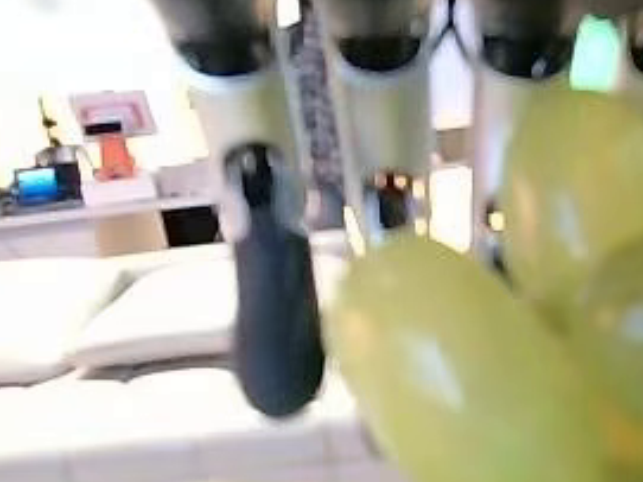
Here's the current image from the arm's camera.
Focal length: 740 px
The estimated depth of point (480, 350) from the camera is 7.5 centimetres.
Measured from the camera, point (573, 447) is 7.0 centimetres away.
Of point (618, 476) and point (480, 36), the one nearer the lens is point (618, 476).
Judging by eye, point (376, 217) is 12.8 centimetres from the camera.
The camera's distance to point (549, 17) comes out to 9.0 centimetres.
Point (399, 359) appears at a camera distance of 7.7 centimetres.
Straight-line distance, point (618, 476) to point (573, 447): 0.5 centimetres.
